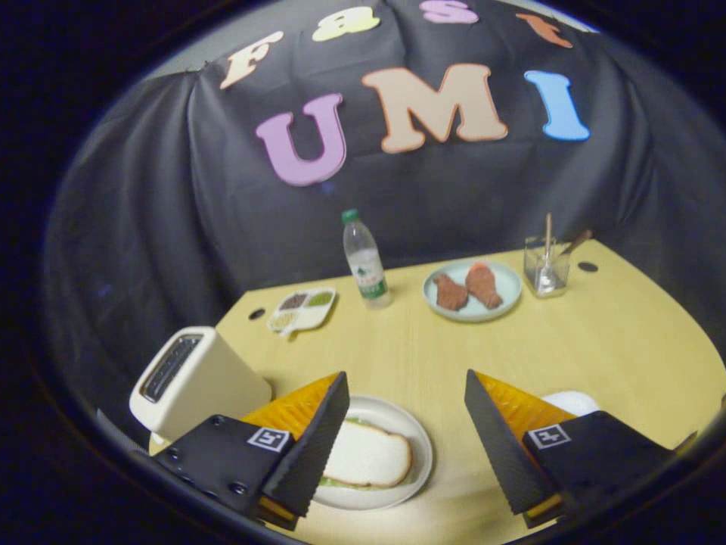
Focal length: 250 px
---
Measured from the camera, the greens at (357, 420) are 275 millimetres away.
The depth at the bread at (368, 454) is 213 millimetres.
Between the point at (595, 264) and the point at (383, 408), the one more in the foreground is the point at (383, 408).
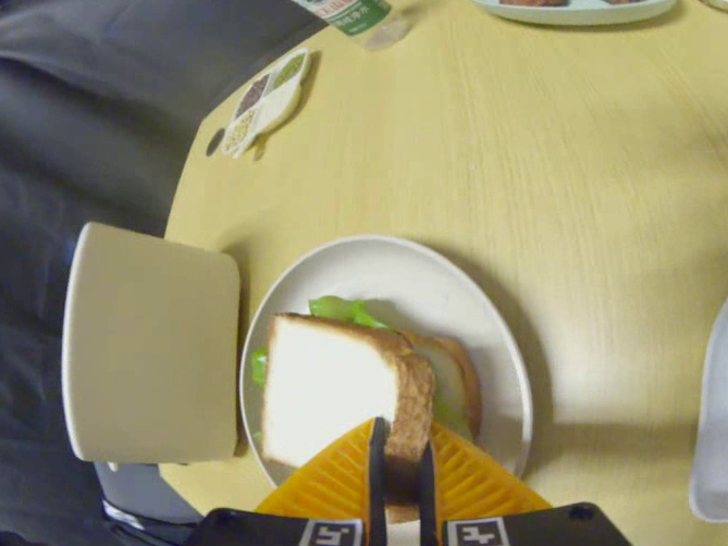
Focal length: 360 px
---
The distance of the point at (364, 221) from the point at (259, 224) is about 143 millimetres.
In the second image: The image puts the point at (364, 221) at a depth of 251 millimetres.
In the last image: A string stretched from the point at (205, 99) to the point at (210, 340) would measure 660 millimetres.
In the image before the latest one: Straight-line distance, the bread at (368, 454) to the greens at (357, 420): 65 millimetres.
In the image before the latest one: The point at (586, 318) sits 303 millimetres from the camera.
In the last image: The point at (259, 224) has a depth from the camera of 348 millimetres.
